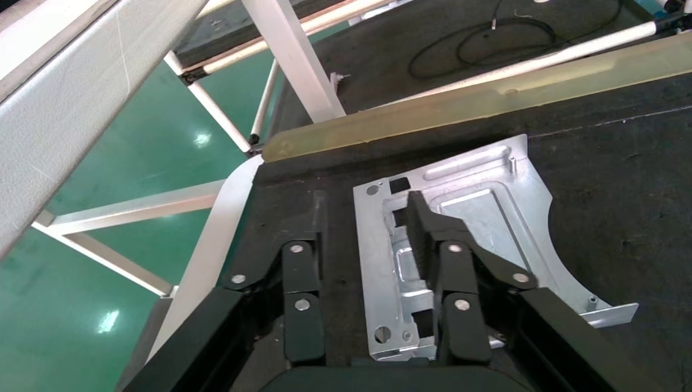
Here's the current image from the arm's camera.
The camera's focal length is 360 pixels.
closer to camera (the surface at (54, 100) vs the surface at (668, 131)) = The surface at (54, 100)
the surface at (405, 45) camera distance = 115.6 centimeters
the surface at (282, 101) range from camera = 130.0 centimeters
